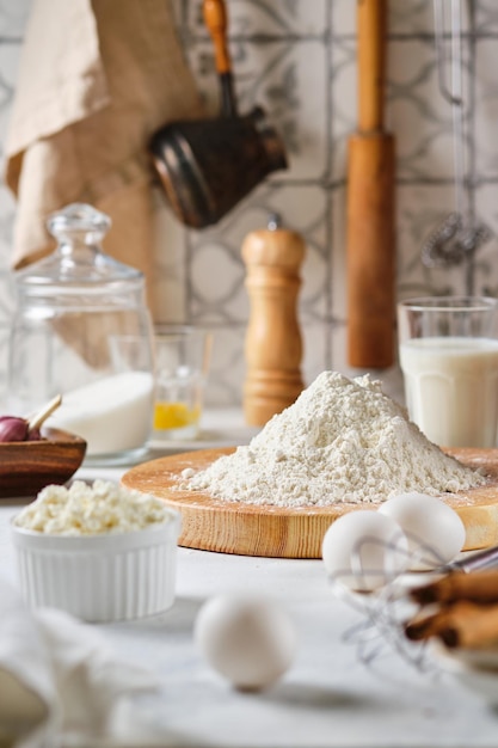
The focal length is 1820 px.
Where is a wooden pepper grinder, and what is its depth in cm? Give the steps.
Pixel: (271, 320)
Endpoints: (264, 423), (276, 215)
Size in the image = sqrt((276 - 264)**2 + (423 - 215)**2) = 208 px
Actual size ~ 17.7 cm
Distance = focal length * actual size / size in the image = 1820 * 17.7 / 208 = 154.9 cm
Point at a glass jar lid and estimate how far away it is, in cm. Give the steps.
Pixel: (78, 257)
Endpoints: (16, 273), (139, 270)
Size in the image = sqrt((139 - 16)**2 + (273 - 270)**2) = 123 px
Actual size ~ 9.3 cm
Distance = focal length * actual size / size in the image = 1820 * 9.3 / 123 = 137.6 cm
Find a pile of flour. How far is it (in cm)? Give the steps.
Pixel: (334, 453)
Endpoints: (184, 472), (480, 474)
Size in the image = sqrt((480 - 184)**2 + (474 - 472)**2) = 296 px
Actual size ~ 18.6 cm
Distance = focal length * actual size / size in the image = 1820 * 18.6 / 296 = 114.4 cm
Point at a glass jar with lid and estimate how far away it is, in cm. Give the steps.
Pixel: (85, 339)
Endpoints: (63, 210), (104, 461)
Size in the image = sqrt((104 - 63)**2 + (461 - 210)**2) = 254 px
Actual size ~ 19.2 cm
Distance = focal length * actual size / size in the image = 1820 * 19.2 / 254 = 137.6 cm
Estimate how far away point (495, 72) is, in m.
1.630
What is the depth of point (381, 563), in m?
0.982
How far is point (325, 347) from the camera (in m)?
1.675
